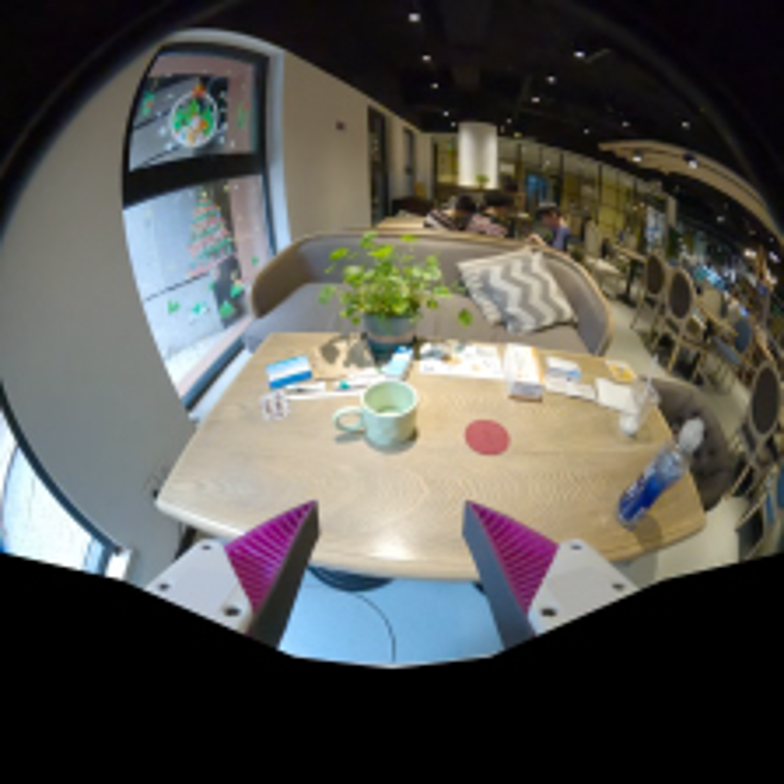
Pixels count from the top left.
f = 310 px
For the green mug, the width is 10.9 cm.
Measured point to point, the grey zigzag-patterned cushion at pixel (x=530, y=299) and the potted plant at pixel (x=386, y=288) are 100.3 cm apart.
